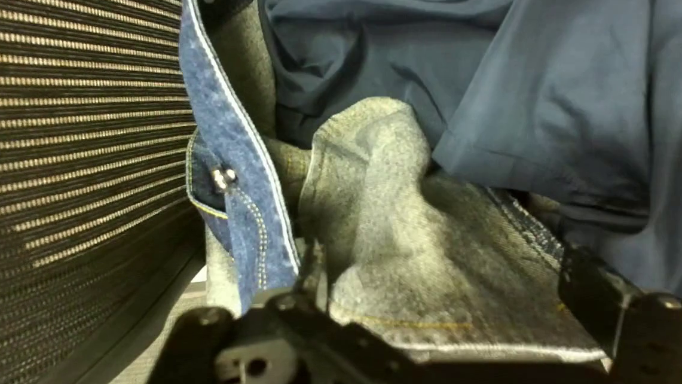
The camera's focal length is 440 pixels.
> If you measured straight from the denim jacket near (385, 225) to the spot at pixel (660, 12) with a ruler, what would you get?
About 13.1 cm.
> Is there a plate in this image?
No.
